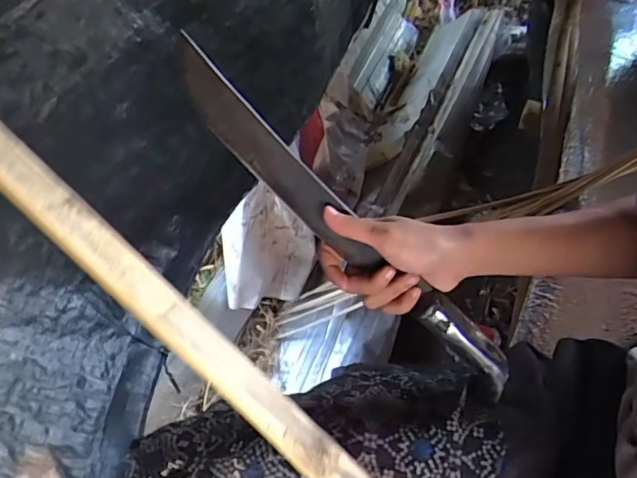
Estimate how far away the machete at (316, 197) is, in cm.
42.1
